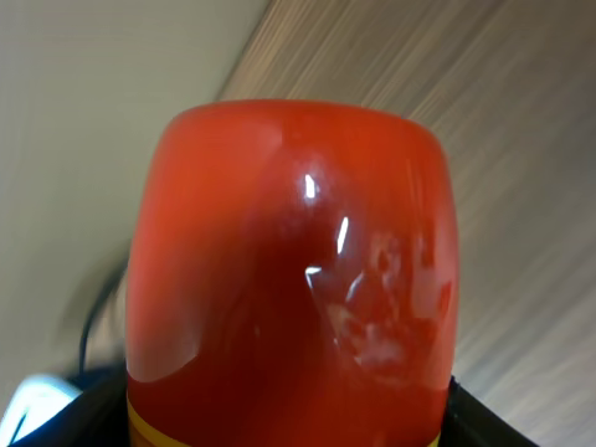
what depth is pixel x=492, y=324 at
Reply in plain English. Maybe 21.4 centimetres.
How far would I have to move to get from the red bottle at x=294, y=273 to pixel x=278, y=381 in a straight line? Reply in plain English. Looks like 1.7 centimetres.
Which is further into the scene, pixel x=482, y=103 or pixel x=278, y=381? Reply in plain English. Pixel x=482, y=103 is farther.
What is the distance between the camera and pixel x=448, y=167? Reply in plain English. The depth is 22.3 centimetres.
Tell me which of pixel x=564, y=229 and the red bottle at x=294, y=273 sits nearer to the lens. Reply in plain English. The red bottle at x=294, y=273, I think.
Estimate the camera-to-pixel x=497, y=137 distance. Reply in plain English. 21.5 centimetres or so.
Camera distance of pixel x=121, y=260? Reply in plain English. Depth: 28.2 centimetres.
